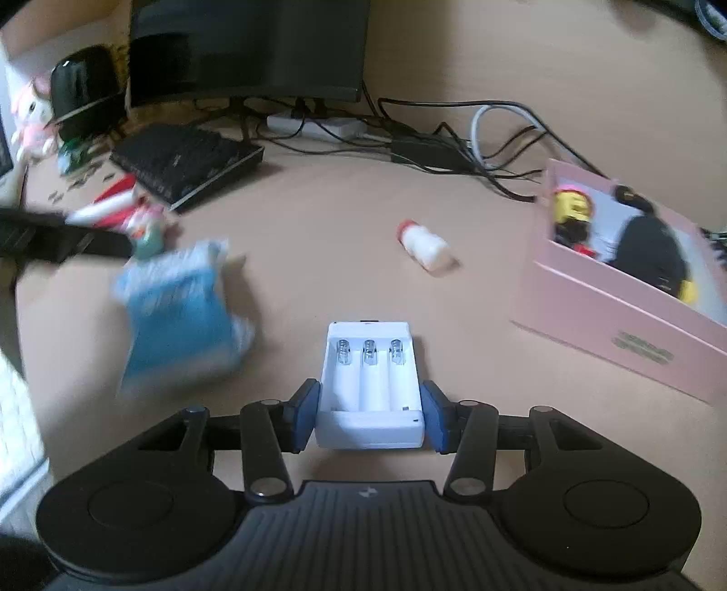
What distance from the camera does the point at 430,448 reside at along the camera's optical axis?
0.156m

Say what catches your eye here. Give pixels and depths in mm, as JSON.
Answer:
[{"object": "white battery charger", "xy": [370, 387], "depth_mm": 141}, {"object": "desk", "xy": [341, 254], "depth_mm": 266}]

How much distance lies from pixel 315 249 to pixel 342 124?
0.964 feet

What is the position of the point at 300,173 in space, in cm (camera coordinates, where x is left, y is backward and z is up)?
(8.5, -38.3, 16.1)

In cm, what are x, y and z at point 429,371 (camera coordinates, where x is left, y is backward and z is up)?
(-3.4, -19.0, -3.7)

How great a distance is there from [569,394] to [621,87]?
0.354 m

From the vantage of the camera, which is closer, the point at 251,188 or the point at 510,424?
the point at 510,424

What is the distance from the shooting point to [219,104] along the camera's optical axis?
1.861ft

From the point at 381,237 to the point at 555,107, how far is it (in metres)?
0.285

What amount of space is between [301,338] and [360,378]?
0.073 meters

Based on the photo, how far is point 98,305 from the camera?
22.1 cm

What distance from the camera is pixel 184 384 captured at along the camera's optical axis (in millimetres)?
176

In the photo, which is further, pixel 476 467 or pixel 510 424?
pixel 510 424

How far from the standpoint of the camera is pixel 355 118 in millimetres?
469

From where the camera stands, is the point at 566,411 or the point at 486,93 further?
the point at 486,93

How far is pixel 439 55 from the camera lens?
36.0 cm

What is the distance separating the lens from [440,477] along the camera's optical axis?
145mm

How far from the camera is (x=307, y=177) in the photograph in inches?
14.77
